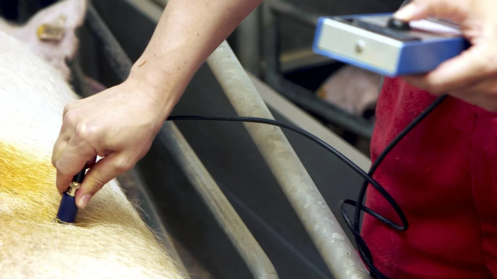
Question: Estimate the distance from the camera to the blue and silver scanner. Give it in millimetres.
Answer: About 753 millimeters

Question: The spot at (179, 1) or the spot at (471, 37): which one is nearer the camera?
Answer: The spot at (471, 37)

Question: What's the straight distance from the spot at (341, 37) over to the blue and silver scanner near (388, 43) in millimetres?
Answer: About 54 millimeters

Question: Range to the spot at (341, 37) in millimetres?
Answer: About 777 millimeters

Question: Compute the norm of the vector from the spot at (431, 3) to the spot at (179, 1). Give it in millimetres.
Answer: About 358 millimeters

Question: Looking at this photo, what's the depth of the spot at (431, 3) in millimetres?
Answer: About 776 millimeters

